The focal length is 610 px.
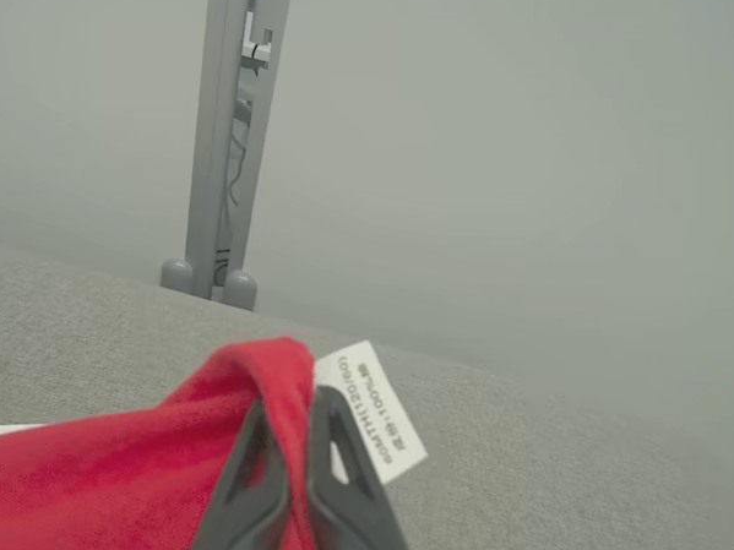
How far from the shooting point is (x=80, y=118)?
0.61 meters

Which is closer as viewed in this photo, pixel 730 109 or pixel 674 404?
pixel 730 109

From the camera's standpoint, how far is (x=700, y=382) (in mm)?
706

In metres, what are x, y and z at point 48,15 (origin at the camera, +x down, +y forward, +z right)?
(-0.249, 0.574, -0.305)

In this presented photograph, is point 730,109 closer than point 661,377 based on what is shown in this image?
Yes

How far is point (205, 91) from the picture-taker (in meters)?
0.61

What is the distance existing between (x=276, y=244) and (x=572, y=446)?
406 mm

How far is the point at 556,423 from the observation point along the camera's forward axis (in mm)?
390

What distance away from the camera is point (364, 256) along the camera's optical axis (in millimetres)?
673

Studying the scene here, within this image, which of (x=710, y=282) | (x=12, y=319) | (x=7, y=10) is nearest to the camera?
(x=12, y=319)

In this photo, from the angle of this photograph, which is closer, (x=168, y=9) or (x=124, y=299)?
(x=124, y=299)

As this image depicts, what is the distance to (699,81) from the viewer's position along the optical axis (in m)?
0.57

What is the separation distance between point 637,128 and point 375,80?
24.0cm

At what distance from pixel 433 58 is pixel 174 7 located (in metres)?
0.24

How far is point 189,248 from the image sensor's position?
2.223ft

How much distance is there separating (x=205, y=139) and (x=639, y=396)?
560 millimetres

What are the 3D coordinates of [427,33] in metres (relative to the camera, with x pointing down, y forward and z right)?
(-0.212, 0.576, 0.050)

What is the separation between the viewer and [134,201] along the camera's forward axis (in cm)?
65.3

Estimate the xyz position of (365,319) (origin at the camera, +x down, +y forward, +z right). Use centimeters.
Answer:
(5.2, 70.9, -0.3)

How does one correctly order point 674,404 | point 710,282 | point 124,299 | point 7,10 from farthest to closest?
1. point 674,404
2. point 710,282
3. point 7,10
4. point 124,299

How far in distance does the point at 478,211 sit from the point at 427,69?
0.479 ft

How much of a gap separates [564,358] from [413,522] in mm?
476

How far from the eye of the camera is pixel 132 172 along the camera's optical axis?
638 mm
